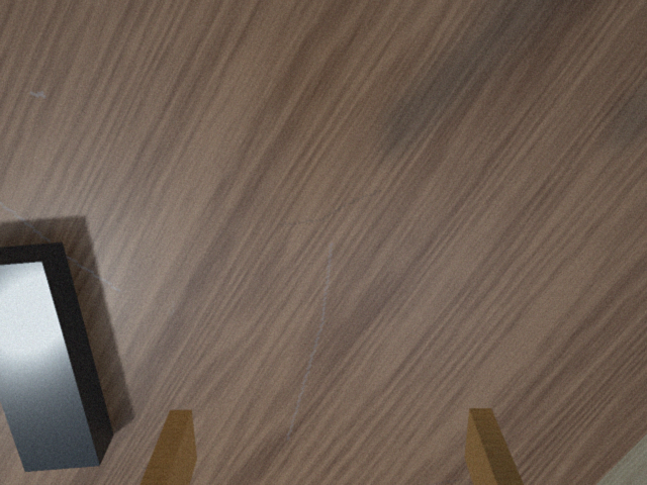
Q1. Range to the block near (x=48, y=363)? Use centimeters.
A1. 15.5 cm

Q2. How far is it from the block near (x=48, y=363) over to point (x=127, y=348)? Use centimeters.
A2. 2.2 cm

Q3. What's the depth to point (x=340, y=355)? Use centimeters.
A3. 17.2 cm

